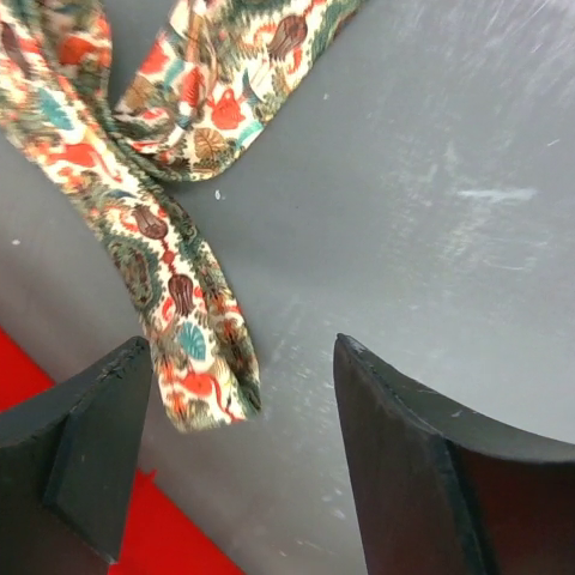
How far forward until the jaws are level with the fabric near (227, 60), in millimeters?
approximately 106 millimeters
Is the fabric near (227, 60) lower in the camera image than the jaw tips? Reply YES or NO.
NO
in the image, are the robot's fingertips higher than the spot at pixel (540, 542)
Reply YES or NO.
YES
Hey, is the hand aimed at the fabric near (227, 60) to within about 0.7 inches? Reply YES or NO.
NO
